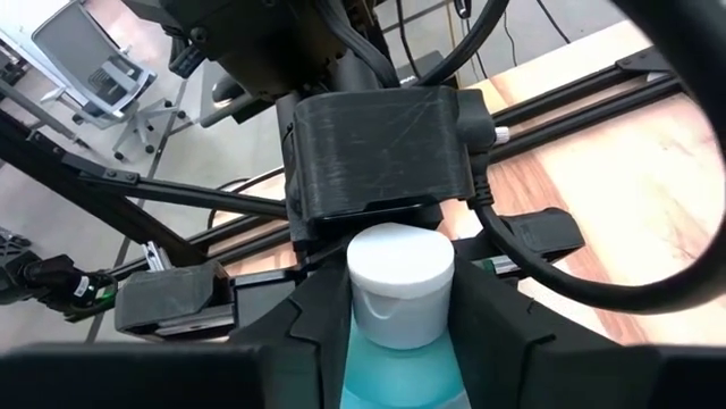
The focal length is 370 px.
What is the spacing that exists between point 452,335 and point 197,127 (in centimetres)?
315.1

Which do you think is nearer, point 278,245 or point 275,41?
point 275,41

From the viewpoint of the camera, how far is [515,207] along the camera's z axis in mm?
456

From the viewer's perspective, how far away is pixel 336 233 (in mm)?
134

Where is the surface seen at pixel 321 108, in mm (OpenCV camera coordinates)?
(-11, -26, 97)

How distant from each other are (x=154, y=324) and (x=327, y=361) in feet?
0.286

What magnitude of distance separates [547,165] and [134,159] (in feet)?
10.793

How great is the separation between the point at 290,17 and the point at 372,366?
0.116 m

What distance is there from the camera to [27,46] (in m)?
2.581

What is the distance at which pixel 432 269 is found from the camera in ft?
0.287

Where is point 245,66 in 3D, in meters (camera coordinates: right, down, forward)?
(-0.045, -0.054, 0.142)

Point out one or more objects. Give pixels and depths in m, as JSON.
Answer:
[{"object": "office chair", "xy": [96, 61], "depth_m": 2.649}]

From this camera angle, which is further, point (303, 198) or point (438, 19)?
point (438, 19)

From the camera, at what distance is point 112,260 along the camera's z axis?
89.00 inches

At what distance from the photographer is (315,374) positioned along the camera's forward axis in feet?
0.201

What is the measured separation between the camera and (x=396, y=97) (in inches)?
3.96

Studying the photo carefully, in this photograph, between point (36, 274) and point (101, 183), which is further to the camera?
point (36, 274)

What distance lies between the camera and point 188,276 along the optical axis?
0.130 meters
